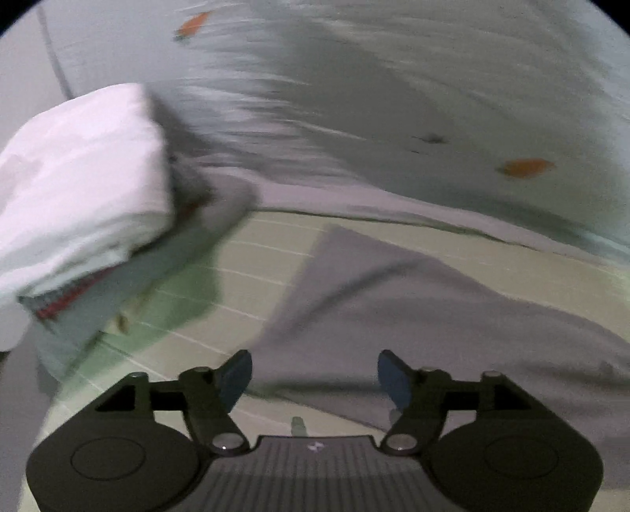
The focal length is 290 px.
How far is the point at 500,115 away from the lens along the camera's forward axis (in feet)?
0.774

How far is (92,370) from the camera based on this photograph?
0.248 metres

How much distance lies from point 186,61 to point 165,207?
278mm

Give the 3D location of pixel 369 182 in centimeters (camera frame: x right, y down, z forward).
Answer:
(7.5, -14.2, 38.8)

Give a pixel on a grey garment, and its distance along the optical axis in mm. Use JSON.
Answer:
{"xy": [414, 311], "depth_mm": 269}

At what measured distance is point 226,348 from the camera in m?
0.259

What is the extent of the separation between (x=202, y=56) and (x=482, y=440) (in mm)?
470

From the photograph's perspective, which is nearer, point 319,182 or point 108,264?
point 108,264

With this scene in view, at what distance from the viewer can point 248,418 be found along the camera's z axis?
8.55 inches

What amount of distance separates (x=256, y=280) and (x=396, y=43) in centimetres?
29.9

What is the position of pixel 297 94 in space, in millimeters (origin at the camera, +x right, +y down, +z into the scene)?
(-24, -242, 319)

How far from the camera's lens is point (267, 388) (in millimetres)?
233

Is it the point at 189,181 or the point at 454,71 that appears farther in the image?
the point at 189,181

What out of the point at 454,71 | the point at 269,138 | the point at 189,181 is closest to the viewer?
the point at 454,71

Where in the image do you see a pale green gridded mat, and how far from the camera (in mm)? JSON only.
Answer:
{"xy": [272, 256], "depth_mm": 331}

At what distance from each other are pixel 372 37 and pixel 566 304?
36.5 centimetres

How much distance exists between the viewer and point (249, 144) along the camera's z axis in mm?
385

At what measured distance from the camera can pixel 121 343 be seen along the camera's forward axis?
26.8 centimetres

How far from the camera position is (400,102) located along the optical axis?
0.279 m
